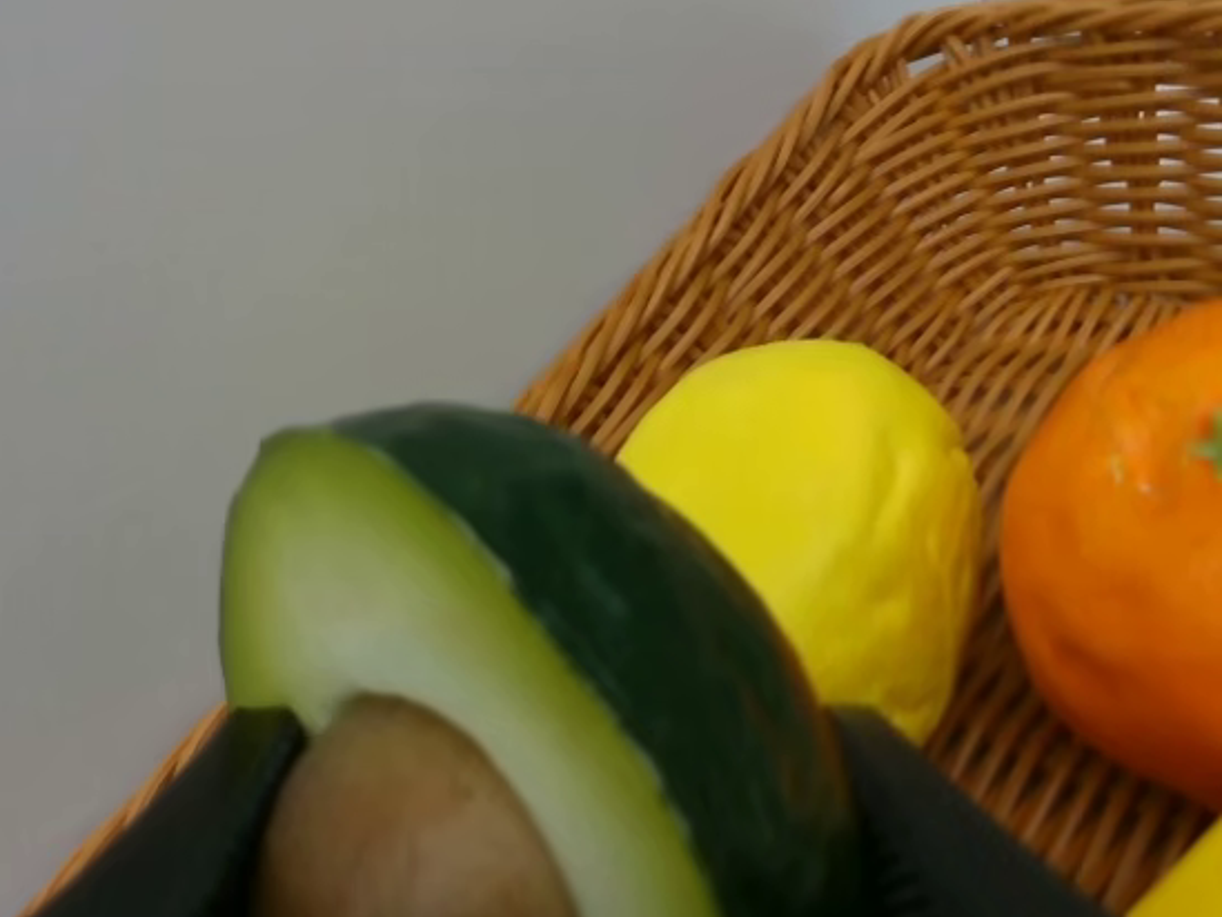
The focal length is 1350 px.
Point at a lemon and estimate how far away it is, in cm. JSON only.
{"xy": [811, 517], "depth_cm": 19.6}
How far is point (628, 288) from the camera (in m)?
0.267
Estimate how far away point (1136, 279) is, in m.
0.275
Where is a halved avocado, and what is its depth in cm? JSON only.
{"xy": [533, 642], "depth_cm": 8.0}
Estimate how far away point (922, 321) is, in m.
0.285
